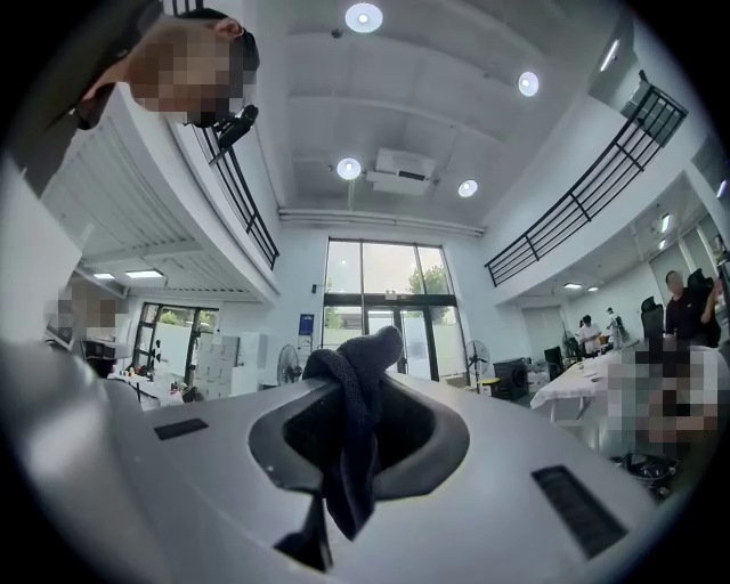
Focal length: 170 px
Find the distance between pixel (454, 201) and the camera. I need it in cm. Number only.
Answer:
484
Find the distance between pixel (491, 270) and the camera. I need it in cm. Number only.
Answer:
447
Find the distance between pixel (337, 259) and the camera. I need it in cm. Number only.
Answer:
442
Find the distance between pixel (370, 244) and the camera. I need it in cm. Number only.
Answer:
481
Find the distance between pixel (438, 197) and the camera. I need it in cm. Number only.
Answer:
478
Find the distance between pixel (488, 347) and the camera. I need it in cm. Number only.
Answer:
363
